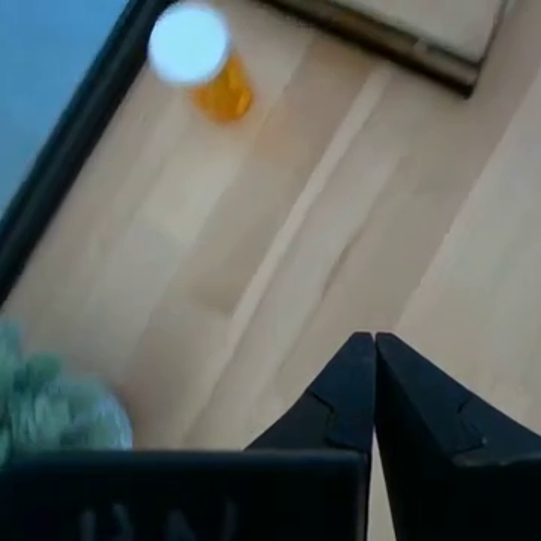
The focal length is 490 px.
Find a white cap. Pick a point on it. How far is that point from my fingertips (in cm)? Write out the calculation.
Where the fingertips would meet: at (373, 359), depth ≈ 11.0 cm
White cap: at (190, 44), depth ≈ 26.7 cm
Forward = object depth - fingertip depth = 26.7 - 11.0 = 15.7 cm
Right of the fingertips ≈ -8.6 cm
Down from the fingertips ≈ -14.6 cm
Distance = √(forward² + right² + down²) = √(15.7² + (-8.6)² + (-14.6)²) = 23.1 cm
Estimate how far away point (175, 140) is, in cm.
33.3
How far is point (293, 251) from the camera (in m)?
0.316
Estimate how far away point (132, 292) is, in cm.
32.7
